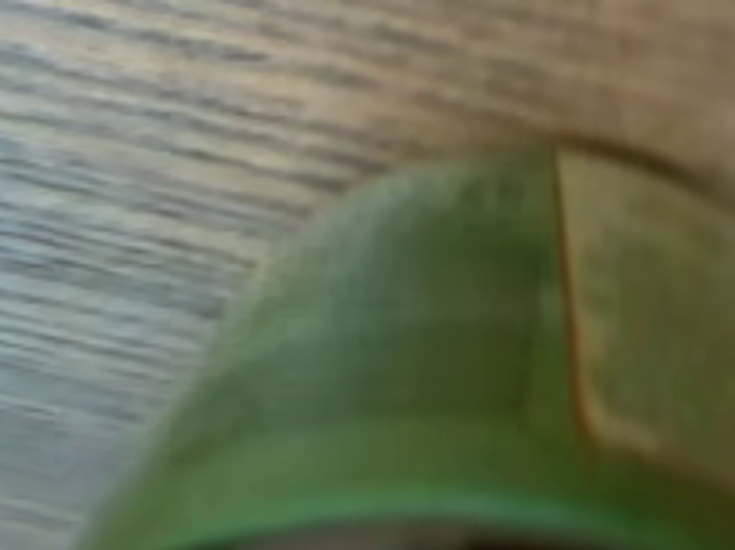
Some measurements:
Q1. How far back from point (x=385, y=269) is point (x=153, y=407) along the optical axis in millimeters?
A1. It's 42 millimetres farther away.

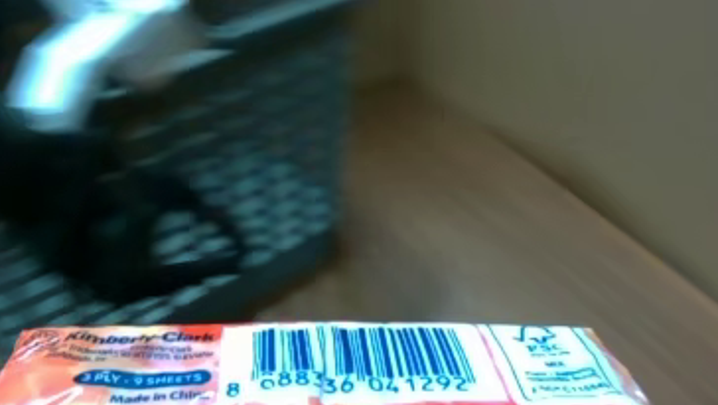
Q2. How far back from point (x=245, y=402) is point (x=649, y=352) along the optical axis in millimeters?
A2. It's 491 millimetres farther away.

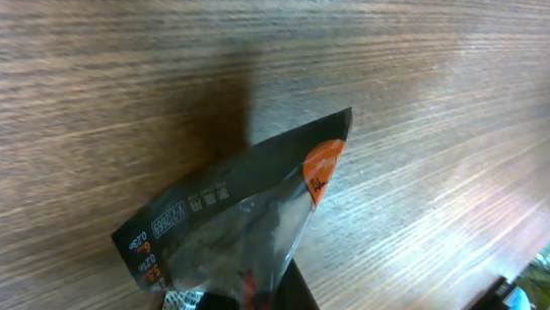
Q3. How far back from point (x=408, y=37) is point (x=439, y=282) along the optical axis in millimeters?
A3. It's 156 millimetres farther away.

